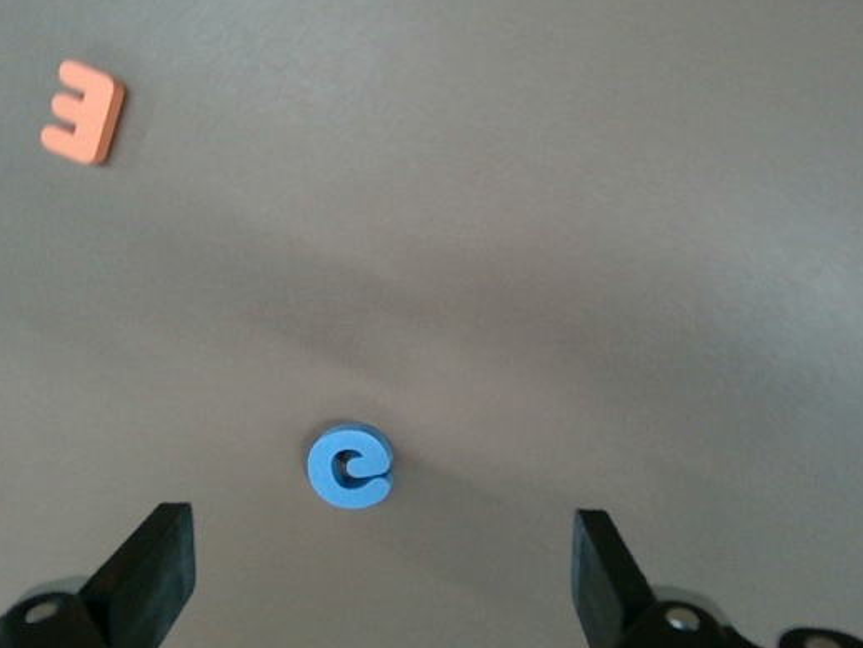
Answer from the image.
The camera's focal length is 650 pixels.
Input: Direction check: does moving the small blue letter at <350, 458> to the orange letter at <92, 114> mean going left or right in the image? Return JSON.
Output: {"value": "left"}
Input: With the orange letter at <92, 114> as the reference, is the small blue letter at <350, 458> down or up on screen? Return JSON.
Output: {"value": "down"}
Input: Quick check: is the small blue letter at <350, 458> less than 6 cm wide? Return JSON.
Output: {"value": true}
